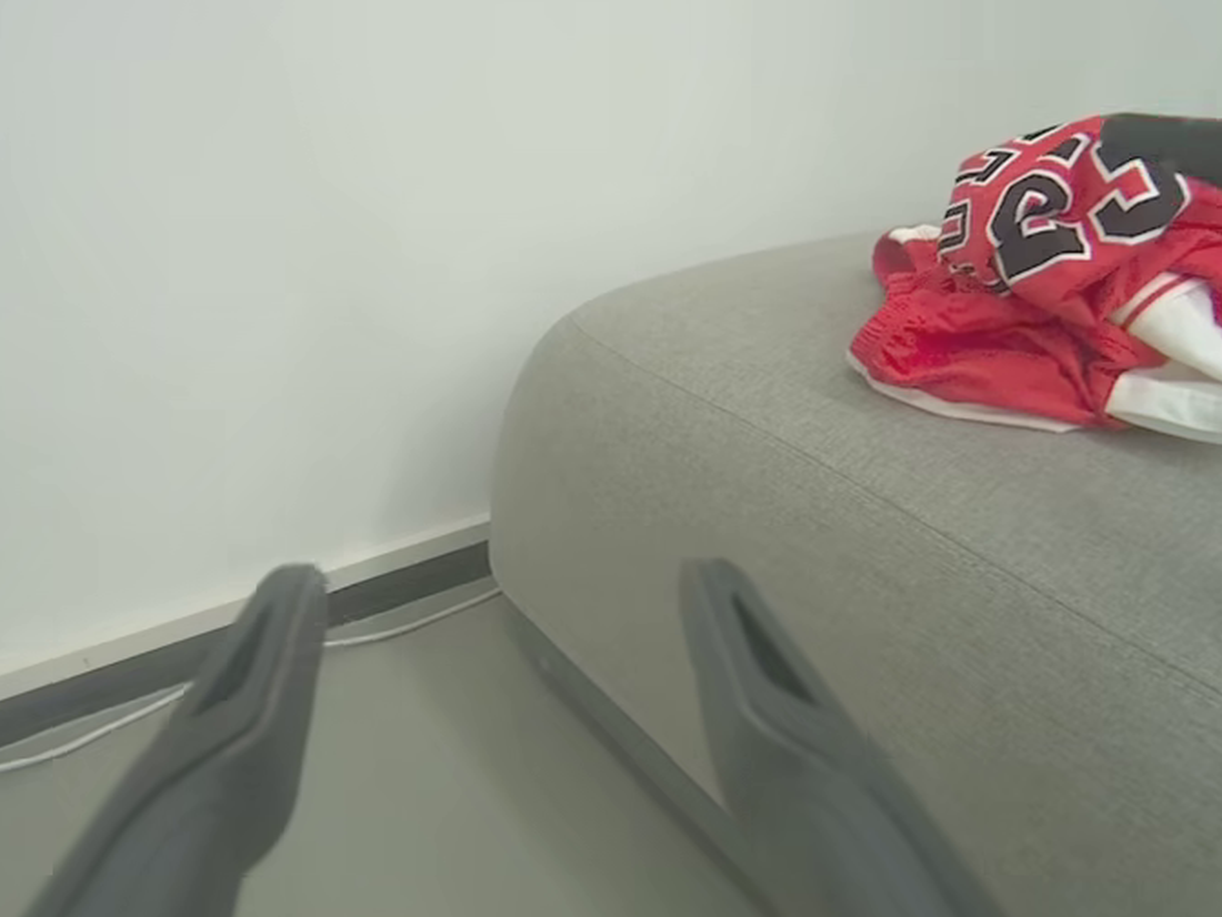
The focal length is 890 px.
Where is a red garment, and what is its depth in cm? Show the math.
Position in the image: (1064, 230)
Opposite edges: (1050, 417), (1099, 150)
Apparent size = √((1099 − 1050)² + (417 − 150)²) = 271 px
Physical size ≈ 12.3 cm
Distance from the camera = focal length × physical size / apparent size = 890 × 12.3 / 271 = 40.4 cm
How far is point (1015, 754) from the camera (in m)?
0.369
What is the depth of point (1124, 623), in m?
0.351
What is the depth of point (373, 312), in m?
0.704
